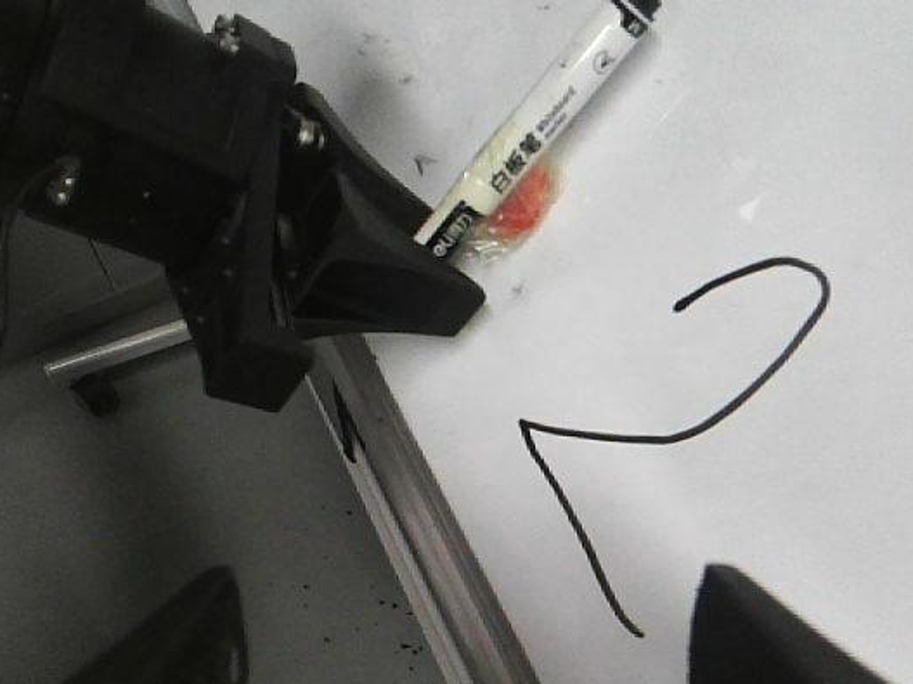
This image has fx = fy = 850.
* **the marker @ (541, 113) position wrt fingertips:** right: 0.02 metres / up: 0.06 metres / forward: 0.17 metres
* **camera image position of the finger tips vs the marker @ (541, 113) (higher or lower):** lower
